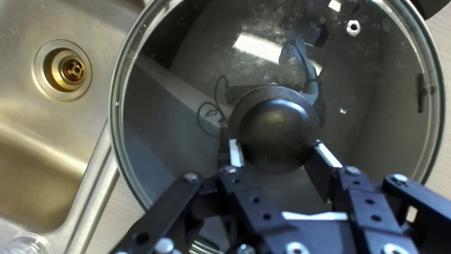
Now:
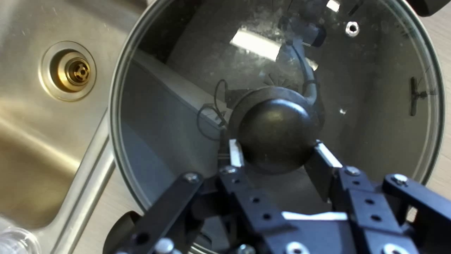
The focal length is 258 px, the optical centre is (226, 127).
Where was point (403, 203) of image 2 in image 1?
on the gripper
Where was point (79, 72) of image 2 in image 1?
[73, 70]
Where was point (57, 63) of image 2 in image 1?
[51, 62]
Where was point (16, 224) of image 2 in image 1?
[26, 228]
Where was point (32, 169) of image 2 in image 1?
[35, 172]
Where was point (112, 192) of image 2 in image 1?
[119, 195]
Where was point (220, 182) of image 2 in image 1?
on the gripper
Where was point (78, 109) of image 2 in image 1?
[76, 108]
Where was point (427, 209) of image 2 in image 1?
on the gripper
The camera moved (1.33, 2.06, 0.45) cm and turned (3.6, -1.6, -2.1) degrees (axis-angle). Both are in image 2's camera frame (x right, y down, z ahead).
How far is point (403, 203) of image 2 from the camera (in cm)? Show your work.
Same point in image 1: it moves with the camera, so can't triangulate
Depth ~ 11.2 cm
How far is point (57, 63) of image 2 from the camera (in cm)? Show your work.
Same point in image 1: (51, 62)
Lens distortion: small
With the camera's turn undone = (51, 62) rotated by (-3.6, 1.6, 2.1) degrees = (66, 74)
Disparity in y = 74 - 63 = 11 px
Pixels from centre = 74 - 127 = -53 px
Depth = (focal length * move down - pixels from centre * move ahead) / disparity = (258 * 2.06 - (-53) * 0.45) / 11 = (531.48 - (-23.85)) / 11 = 555.33 / 11 = 50.5 cm
